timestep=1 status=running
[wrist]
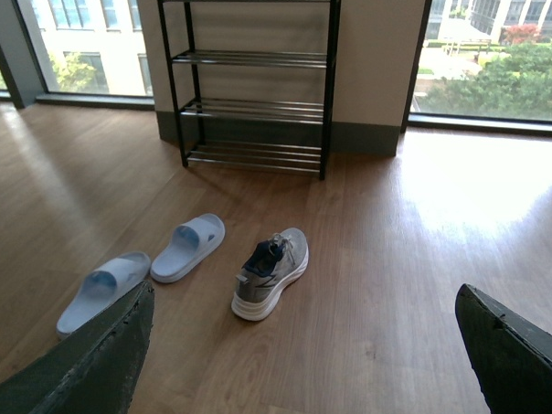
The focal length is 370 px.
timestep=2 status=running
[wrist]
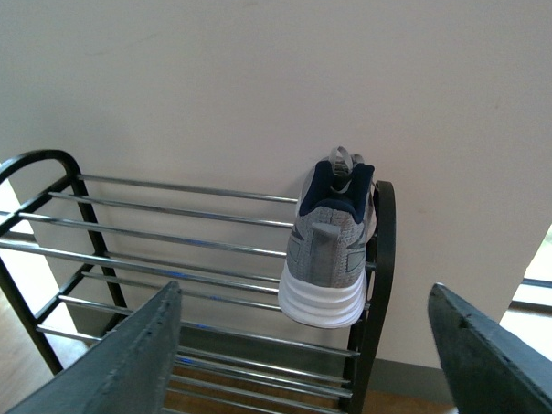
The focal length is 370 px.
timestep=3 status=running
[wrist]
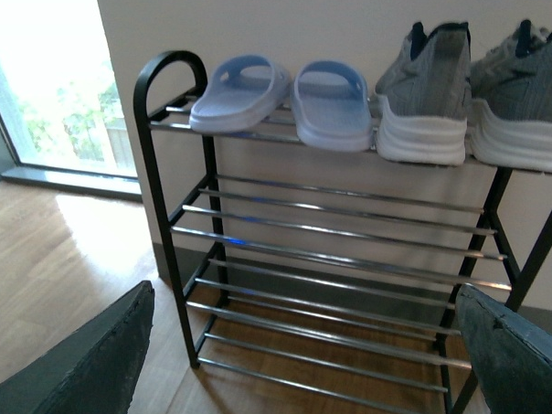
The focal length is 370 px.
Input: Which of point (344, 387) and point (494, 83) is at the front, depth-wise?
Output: point (494, 83)
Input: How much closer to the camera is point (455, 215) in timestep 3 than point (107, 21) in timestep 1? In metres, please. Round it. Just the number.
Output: 1.3
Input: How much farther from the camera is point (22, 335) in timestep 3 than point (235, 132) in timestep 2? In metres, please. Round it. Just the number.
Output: 0.4
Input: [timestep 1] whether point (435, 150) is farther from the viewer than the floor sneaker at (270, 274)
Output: yes
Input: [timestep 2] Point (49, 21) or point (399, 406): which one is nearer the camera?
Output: point (49, 21)
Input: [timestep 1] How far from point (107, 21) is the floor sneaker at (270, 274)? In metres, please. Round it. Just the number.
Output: 1.8
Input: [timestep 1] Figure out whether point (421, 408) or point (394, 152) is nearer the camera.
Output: point (421, 408)
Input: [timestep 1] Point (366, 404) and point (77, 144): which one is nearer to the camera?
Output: point (366, 404)
